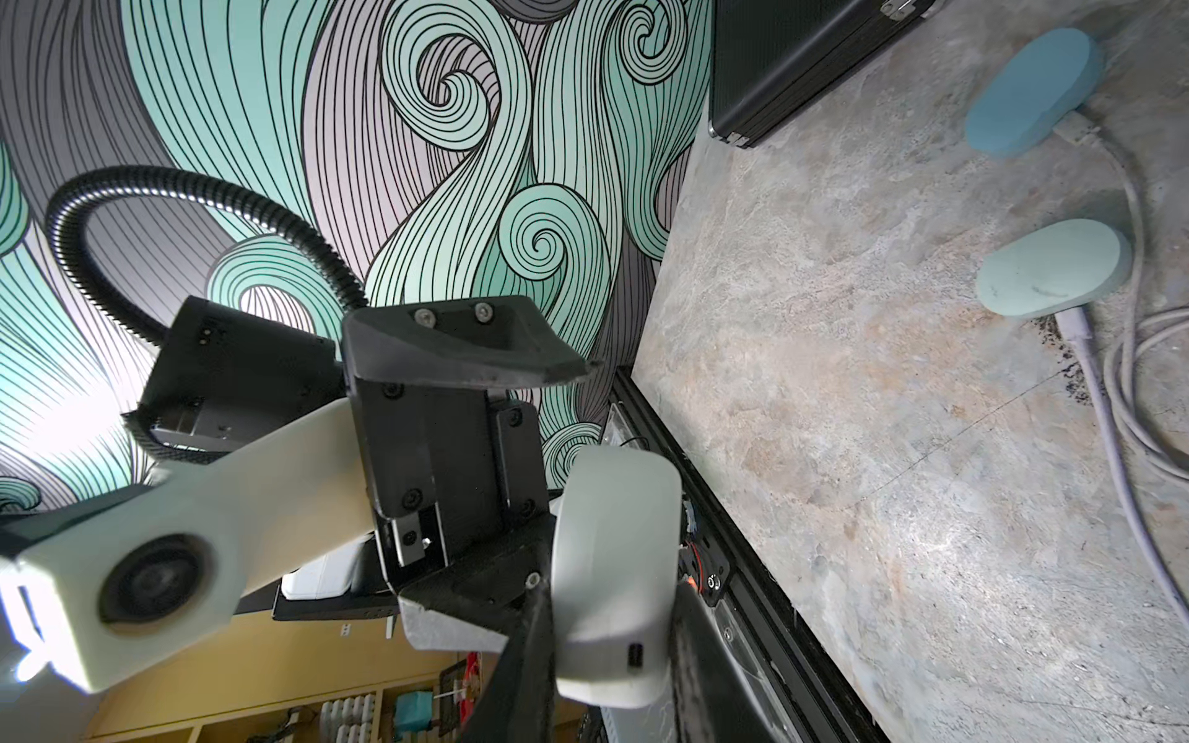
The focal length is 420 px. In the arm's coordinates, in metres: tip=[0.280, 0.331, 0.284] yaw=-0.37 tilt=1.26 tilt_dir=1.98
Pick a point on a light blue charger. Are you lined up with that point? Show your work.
Light blue charger: at (1050, 75)
Going straight down, the gripper lands at: (1124, 549)
Gap right in the image: about 0.035 m, ignoring height (the point only appears left of the landing spot because of the viewpoint)
Gap up in the image: about 0.234 m
Image right, in the arm's axes = (cos(yaw), sin(yaw)) = (cos(-0.37), sin(-0.37)) = (0.932, -0.362)
Image up, in the arm's axes = (-sin(yaw), cos(yaw)) = (0.362, 0.932)
Move = gap right * image right + gap up * image up = 0.035 * (0.932, -0.362) + 0.234 * (0.362, 0.932) = (0.117, 0.205) m
New position = tip + move = (0.280, 0.331) + (0.117, 0.205) = (0.397, 0.536) m
Length of the move = sqrt(0.117^2 + 0.205^2) = 0.236 m
Lined up (within 0.02 m)? 0.236 >= 0.02, so no
